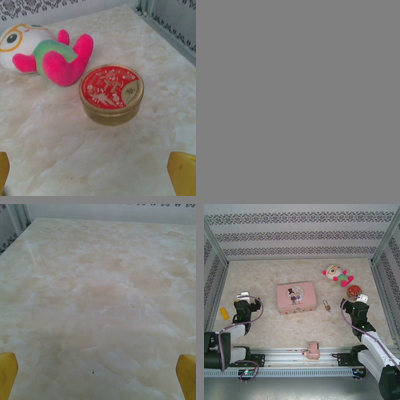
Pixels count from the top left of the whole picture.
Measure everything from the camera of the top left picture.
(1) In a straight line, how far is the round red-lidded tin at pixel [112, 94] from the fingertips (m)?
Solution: 0.151
